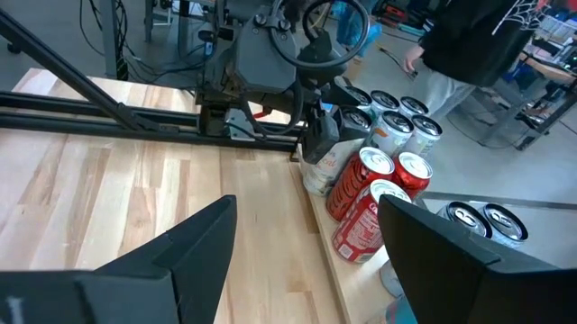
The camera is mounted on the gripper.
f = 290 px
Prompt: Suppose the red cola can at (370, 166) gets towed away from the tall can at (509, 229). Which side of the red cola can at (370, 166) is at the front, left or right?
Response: left

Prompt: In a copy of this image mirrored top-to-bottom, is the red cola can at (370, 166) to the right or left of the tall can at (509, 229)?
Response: left

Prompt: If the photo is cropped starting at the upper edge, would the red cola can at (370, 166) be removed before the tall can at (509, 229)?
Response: yes

